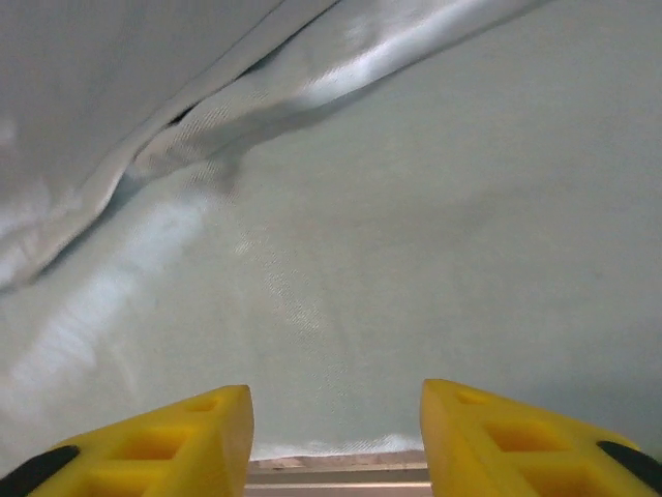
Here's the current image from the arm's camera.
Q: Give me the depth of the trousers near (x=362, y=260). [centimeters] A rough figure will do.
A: 20
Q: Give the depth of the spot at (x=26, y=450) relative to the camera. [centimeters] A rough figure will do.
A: 43
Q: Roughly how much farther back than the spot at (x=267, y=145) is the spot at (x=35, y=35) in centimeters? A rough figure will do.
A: 5
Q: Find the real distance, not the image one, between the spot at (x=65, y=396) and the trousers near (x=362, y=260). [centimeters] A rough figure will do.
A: 33
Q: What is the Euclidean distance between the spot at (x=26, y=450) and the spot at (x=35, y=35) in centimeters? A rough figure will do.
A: 42
